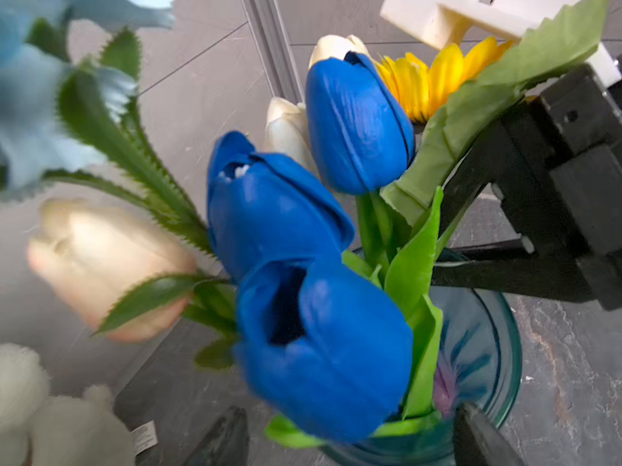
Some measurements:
* **the point at x=618, y=278 or the sunflower farther away:** the sunflower
* **camera range to the point at x=210, y=84:** 52.3 cm
